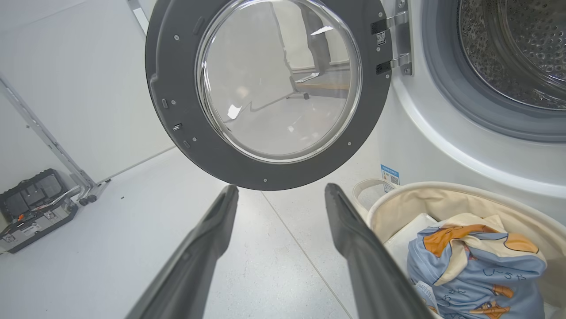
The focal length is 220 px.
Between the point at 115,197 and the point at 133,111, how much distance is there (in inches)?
25.33

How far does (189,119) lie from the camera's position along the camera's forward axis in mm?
410

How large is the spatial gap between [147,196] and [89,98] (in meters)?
0.791

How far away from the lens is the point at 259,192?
3.426ft

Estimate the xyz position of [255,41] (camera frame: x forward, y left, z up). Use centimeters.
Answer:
(37.7, 4.5, 20.1)

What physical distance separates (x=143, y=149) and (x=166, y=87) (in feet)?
5.381

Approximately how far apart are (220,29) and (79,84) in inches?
63.55

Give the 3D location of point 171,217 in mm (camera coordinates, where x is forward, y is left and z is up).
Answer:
(1081, 549, -298)

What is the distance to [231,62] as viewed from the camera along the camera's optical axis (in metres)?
0.387

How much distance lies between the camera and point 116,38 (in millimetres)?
1415

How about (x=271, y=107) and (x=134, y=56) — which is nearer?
(x=271, y=107)

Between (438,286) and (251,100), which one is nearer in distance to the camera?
(438,286)

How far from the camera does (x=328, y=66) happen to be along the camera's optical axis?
0.410m

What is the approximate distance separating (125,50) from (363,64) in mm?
1712

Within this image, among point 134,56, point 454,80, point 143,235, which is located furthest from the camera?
point 134,56

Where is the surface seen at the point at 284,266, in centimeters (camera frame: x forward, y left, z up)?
(64.5, -1.0, -32.4)

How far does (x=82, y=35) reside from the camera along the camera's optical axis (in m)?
1.306

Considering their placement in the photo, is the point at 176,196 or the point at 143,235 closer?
the point at 143,235

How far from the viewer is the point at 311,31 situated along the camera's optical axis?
1.237 ft

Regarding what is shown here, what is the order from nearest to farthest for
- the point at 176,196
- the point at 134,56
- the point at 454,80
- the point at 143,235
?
the point at 454,80
the point at 143,235
the point at 176,196
the point at 134,56

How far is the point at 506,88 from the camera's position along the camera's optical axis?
325 mm

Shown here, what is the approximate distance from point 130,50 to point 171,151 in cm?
94.2

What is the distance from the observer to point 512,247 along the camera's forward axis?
0.956 feet
